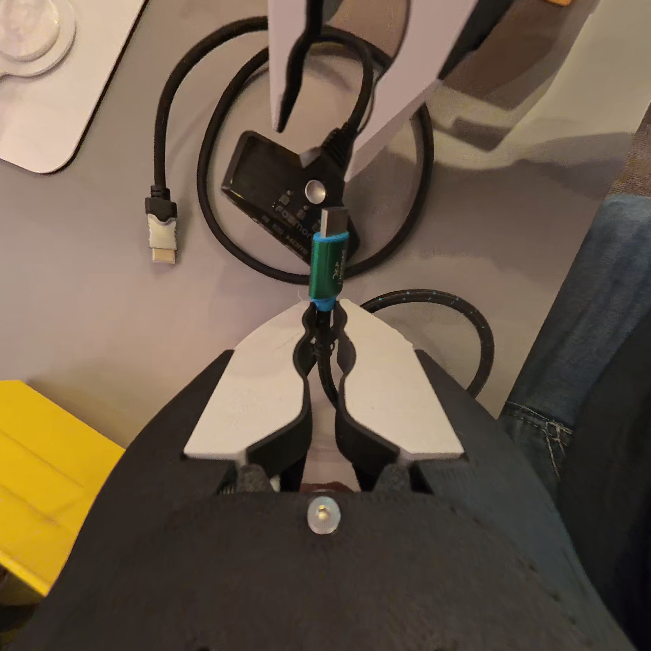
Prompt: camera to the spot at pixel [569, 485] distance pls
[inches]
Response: Around 7.4in.

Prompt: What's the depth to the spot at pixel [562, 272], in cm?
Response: Looks like 20.0cm.

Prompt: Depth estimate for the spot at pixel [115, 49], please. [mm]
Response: 238mm.

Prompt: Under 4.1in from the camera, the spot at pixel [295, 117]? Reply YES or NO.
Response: NO.

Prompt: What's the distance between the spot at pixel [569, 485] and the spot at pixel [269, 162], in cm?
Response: About 28.8cm.

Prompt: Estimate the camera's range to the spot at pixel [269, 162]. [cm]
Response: Its depth is about 16.1cm.

